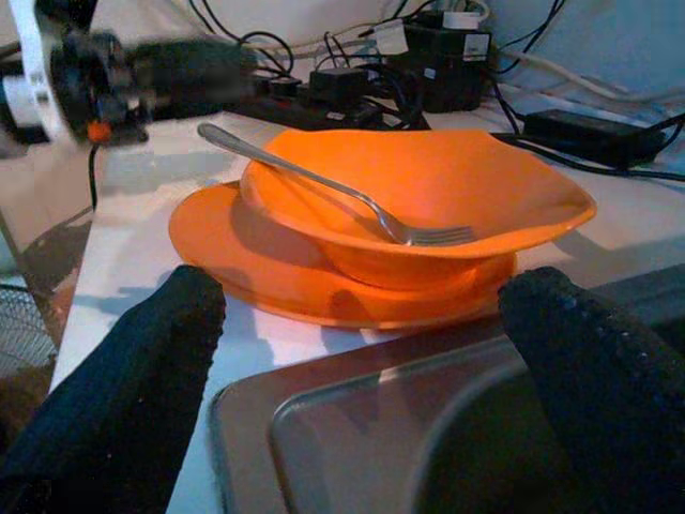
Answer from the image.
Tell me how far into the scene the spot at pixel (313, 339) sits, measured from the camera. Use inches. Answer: 8.7
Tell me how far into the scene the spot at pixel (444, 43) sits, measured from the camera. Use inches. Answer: 23.6
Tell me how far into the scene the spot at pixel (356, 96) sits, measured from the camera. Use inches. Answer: 21.1
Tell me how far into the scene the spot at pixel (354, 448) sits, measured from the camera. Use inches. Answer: 6.5
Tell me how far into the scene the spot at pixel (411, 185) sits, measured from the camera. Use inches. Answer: 12.5
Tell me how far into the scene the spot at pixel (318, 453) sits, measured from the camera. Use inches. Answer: 6.4
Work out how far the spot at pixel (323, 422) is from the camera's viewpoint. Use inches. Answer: 6.8
